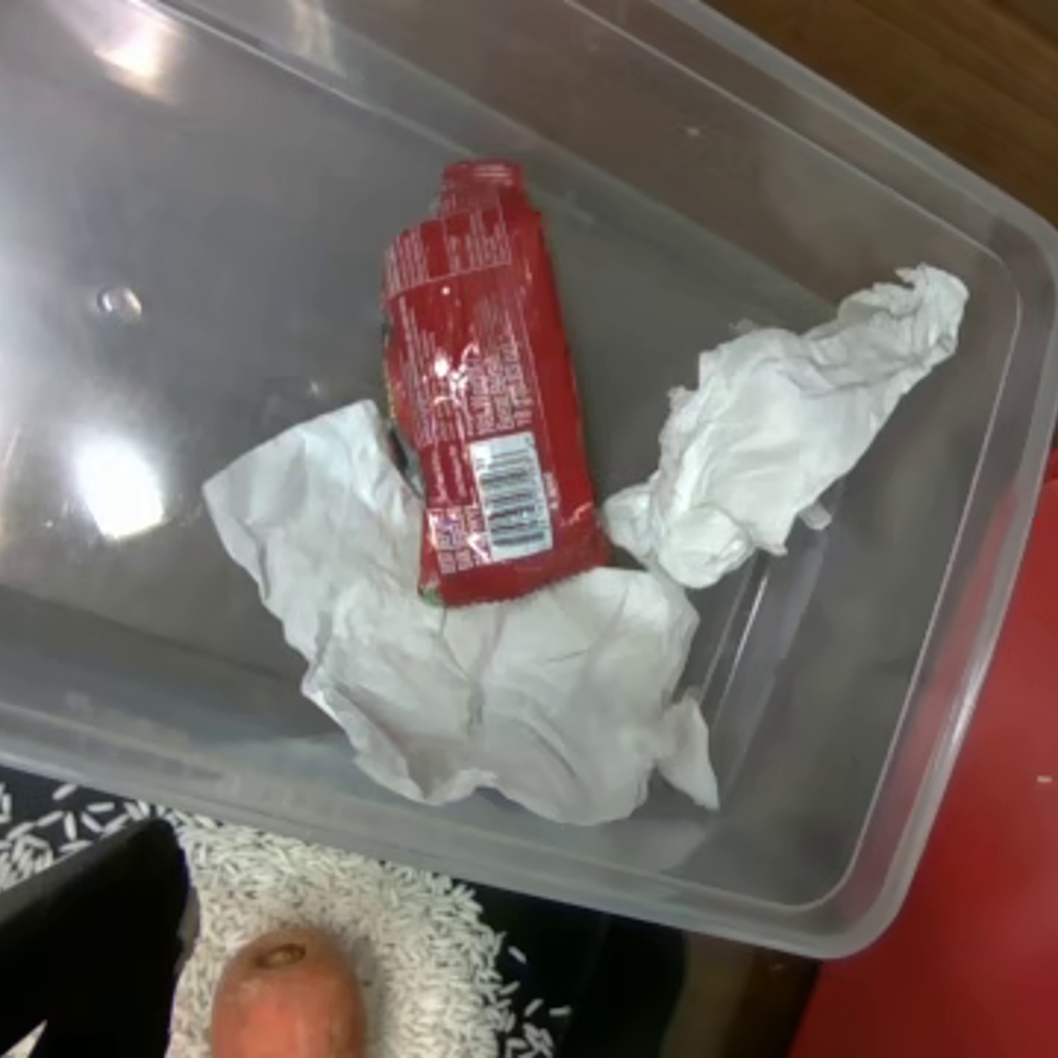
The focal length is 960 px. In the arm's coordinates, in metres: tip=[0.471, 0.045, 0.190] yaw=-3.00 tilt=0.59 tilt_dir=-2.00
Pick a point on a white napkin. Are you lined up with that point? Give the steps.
White napkin: at (504, 695)
Spot straight below the gripper: (440, 682)
Offset right in the image ≈ 0.019 m
Offset up in the image ≈ -0.005 m
Image right, in the arm's axes = (cos(yaw), sin(yaw)) = (cos(-3.00), sin(-3.00)) = (-0.990, -0.141)
Image up, in the arm's axes = (-sin(yaw), cos(yaw)) = (0.141, -0.990)
Move = offset right * image right + offset up * image up = 0.019 * (-0.990, -0.141) + (-0.005) * (0.141, -0.990) = (-0.020, 0.002) m
Goal = tip + move = (0.471, 0.045) + (-0.020, 0.002) = (0.451, 0.047) m
Length of the move = sqrt((-0.020)^2 + 0.002^2) = 0.02010 m
Lined up (within 0.02 m)? 0.02010 >= 0.02, so no
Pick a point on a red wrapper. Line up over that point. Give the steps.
Red wrapper: at (477, 368)
Spot straight below the gripper: (440, 682)
Offset right in the image ≈ 0.008 m
Offset up in the image ≈ 0.082 m
Image right, in the arm's axes = (cos(yaw), sin(yaw)) = (cos(-3.00), sin(-3.00)) = (-0.990, -0.141)
Image up, in the arm's axes = (-sin(yaw), cos(yaw)) = (0.141, -0.990)
Move = offset right * image right + offset up * image up = 0.008 * (-0.990, -0.141) + 0.082 * (0.141, -0.990) = (0.004, -0.082) m
Goal = tip + move = (0.471, 0.045) + (0.004, -0.082) = (0.475, -0.037) m
Length of the move = sqrt(0.004^2 + (-0.082)^2) = 0.082 m
Already lined up (within 0.02 m)? 0.082 >= 0.02, so no
